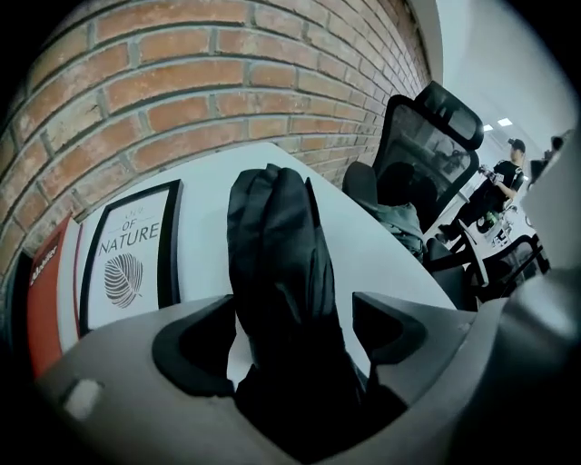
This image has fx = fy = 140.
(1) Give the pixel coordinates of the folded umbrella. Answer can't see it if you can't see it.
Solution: (278, 245)
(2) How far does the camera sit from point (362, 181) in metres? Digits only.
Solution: 0.301
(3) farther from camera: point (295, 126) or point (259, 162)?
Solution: point (295, 126)
